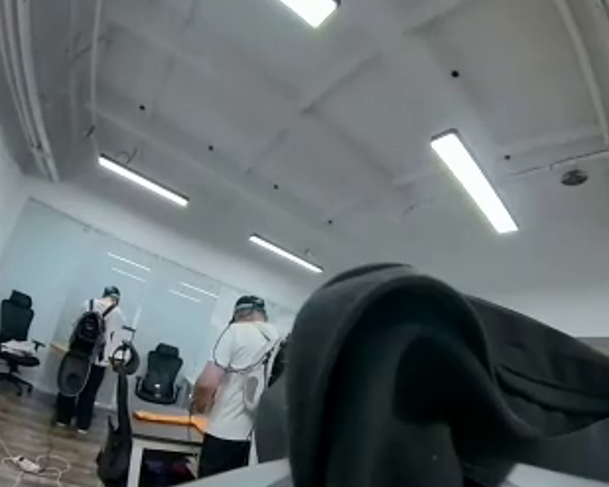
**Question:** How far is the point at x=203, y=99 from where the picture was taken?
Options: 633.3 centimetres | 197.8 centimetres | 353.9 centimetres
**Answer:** 353.9 centimetres

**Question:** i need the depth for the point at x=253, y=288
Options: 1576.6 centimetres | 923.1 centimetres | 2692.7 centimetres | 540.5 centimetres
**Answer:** 540.5 centimetres

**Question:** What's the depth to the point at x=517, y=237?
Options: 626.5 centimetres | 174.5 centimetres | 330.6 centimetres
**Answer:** 330.6 centimetres

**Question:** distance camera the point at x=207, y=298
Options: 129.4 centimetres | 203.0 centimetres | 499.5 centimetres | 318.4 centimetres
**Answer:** 499.5 centimetres

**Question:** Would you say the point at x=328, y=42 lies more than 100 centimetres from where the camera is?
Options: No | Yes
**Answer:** Yes

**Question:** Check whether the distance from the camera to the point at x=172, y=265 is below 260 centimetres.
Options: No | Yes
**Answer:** No

